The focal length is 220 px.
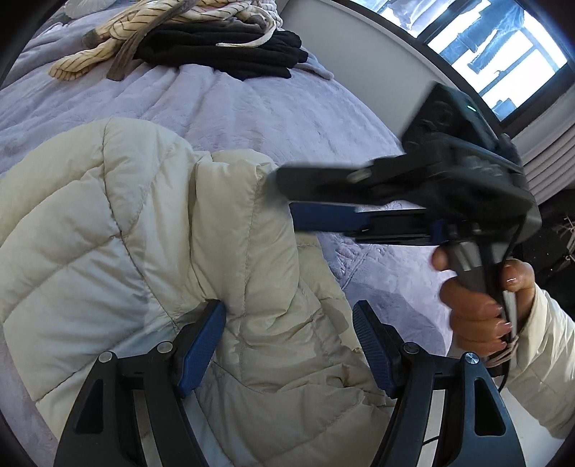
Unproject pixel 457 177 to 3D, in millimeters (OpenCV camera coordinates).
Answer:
(67, -27, 67)

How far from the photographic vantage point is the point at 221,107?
0.801 feet

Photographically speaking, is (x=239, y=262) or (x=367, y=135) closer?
(x=239, y=262)

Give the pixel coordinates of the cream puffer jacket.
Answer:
(151, 252)

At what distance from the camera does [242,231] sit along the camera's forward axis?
116 mm

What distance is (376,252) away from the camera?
0.263 m

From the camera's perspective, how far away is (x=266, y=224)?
0.120m

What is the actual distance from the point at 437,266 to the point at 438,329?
0.592ft

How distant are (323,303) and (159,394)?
12.2cm

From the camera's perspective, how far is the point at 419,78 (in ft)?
2.069

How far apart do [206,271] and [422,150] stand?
12.8 cm

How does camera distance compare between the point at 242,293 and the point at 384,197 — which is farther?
the point at 242,293

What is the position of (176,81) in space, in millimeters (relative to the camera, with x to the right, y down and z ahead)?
(-173, -249, 236)

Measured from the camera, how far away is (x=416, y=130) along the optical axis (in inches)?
4.12

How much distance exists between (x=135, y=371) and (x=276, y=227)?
10.1 cm

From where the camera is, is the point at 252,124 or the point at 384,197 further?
the point at 252,124

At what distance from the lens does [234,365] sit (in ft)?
0.406

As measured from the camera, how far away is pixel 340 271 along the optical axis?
0.749 feet
